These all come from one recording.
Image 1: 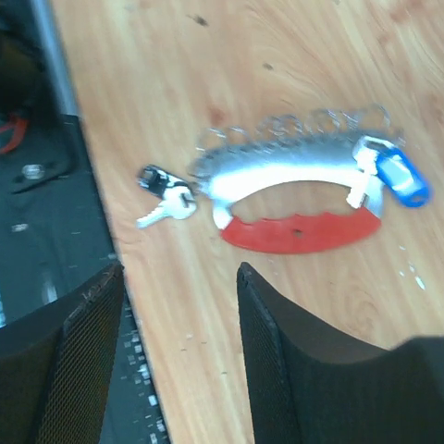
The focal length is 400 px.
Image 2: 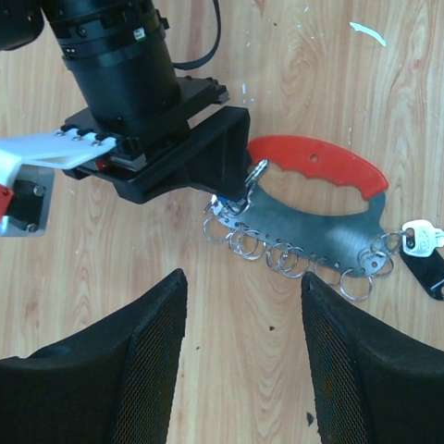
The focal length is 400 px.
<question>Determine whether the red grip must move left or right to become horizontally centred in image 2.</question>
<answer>left</answer>
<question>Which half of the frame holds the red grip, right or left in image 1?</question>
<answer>right</answer>
